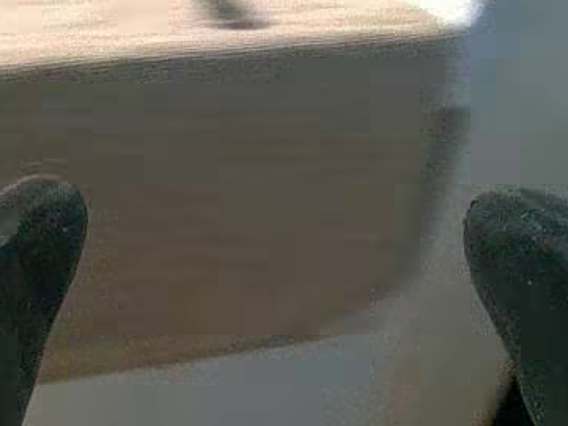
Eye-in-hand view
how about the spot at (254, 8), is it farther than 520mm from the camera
no
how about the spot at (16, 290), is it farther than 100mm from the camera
no
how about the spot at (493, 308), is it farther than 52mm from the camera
yes
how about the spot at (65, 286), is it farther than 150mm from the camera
no
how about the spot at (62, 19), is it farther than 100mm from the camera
yes
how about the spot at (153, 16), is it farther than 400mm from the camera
no
